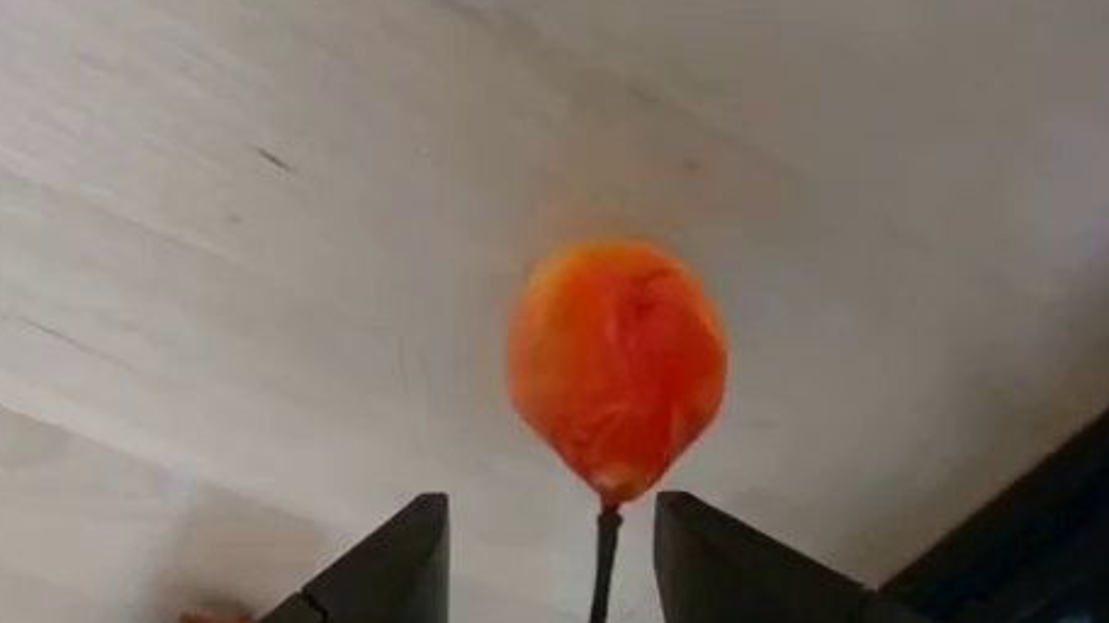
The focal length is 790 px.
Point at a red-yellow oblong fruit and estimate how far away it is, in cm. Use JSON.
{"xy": [618, 349], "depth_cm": 9.3}
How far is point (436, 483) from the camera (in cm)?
14.0
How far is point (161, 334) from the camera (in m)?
0.126
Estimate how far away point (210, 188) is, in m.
0.109
